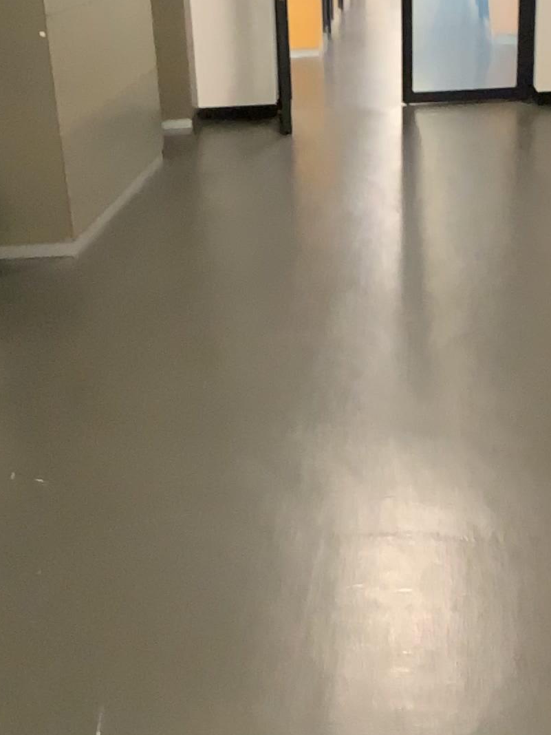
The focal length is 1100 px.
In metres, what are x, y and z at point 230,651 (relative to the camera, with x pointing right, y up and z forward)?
(-0.09, -0.59, 2.32)

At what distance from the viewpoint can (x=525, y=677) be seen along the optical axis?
7.20 ft

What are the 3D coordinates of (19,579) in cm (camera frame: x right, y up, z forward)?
(-60, -50, 259)

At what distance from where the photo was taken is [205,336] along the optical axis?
13.1 feet

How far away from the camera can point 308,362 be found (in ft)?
12.2

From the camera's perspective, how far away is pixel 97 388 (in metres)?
3.60

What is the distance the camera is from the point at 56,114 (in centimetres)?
482

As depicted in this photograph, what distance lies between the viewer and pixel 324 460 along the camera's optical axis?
306cm

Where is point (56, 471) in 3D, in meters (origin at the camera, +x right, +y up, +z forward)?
(-0.62, -0.29, 3.08)

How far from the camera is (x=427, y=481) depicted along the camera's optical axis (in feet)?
9.61

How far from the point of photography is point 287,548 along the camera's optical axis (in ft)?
8.76

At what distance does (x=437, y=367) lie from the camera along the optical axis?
3.62 m
